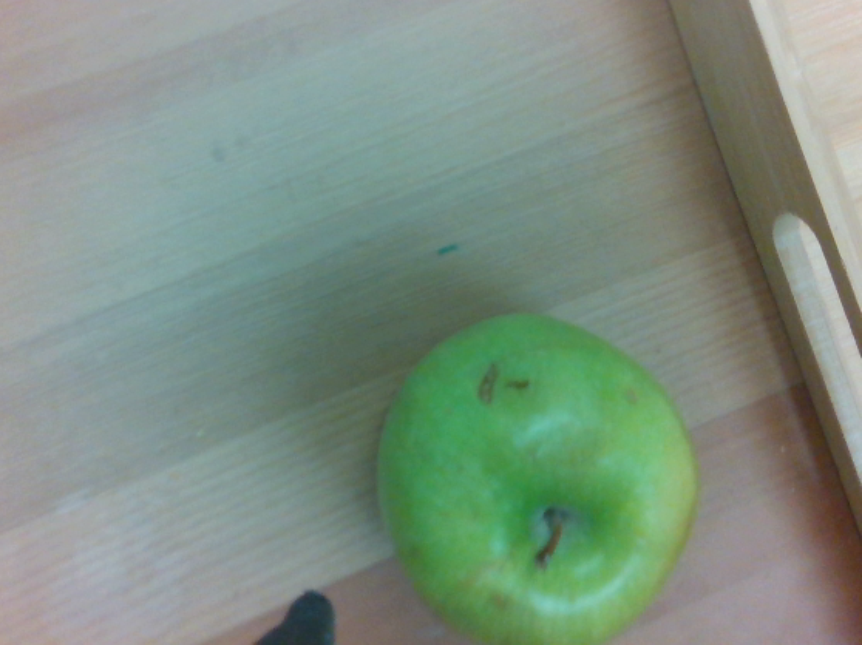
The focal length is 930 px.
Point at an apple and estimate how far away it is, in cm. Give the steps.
Location: (538, 477)
Edges: (396, 399), (670, 573)
Size in pixels = √((670 - 396)² + (573 - 399)²) = 325 px
Actual size ≈ 6.1 cm
Distance = focal length · actual size / size in pixels = 930 · 6.1 / 325 = 17.5 cm
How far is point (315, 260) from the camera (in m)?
0.225
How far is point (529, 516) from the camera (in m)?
0.175
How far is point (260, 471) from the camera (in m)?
0.220
